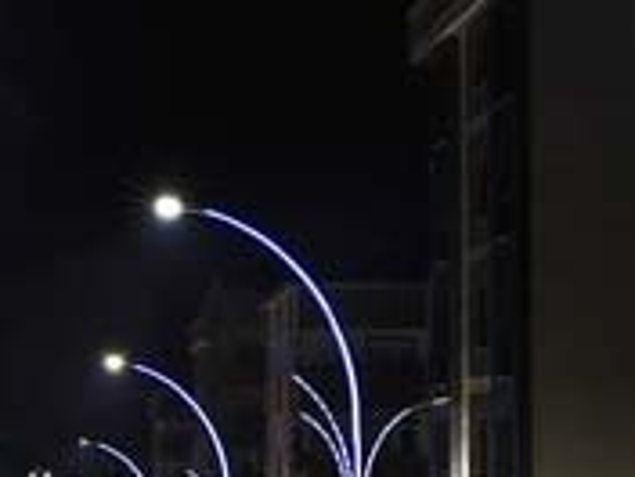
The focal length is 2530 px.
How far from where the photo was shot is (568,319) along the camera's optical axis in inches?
2341

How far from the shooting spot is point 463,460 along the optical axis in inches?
2650

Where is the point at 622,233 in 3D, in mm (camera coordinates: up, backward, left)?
(105, -59418, -7003)

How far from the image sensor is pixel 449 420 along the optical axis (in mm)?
70975

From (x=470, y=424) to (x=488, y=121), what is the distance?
7925 mm

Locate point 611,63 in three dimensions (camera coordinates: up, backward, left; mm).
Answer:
(4017, -59592, -6745)

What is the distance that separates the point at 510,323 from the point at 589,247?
4.03m

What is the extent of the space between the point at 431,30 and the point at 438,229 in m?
5.65

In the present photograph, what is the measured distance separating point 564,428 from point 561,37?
9.00m

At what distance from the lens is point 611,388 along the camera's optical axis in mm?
59341

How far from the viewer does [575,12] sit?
196 ft

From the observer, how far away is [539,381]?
59.1 metres

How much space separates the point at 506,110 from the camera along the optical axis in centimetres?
6290

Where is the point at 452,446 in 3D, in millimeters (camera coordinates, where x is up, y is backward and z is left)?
(-5641, -69187, -3665)

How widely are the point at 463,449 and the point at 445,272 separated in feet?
20.8

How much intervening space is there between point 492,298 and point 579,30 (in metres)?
8.19

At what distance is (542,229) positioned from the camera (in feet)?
194

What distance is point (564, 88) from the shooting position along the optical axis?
5949 centimetres
